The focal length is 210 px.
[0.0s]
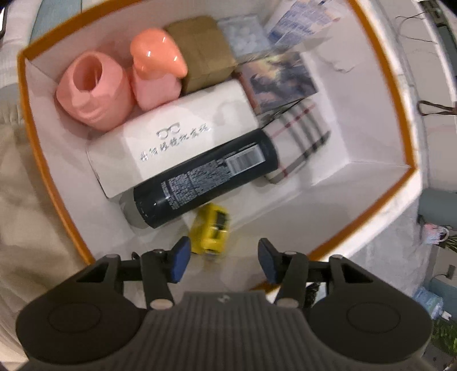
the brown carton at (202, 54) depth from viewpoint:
6.2 in
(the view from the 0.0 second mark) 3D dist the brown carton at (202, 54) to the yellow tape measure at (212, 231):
6.5 in
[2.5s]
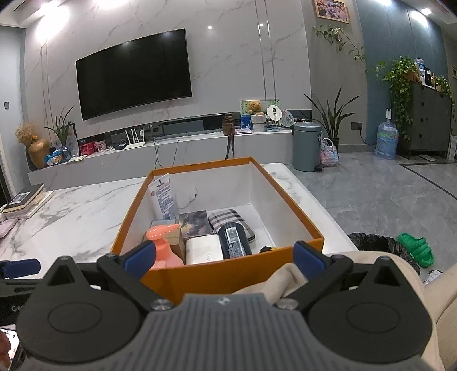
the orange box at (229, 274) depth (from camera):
7.6 in
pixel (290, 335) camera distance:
1.7 in
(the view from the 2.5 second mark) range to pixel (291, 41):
64.8 in
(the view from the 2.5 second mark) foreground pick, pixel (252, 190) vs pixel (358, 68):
pixel (252, 190)
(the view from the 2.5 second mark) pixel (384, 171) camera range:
62.8 in
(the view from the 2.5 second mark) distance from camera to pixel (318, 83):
71.2 in
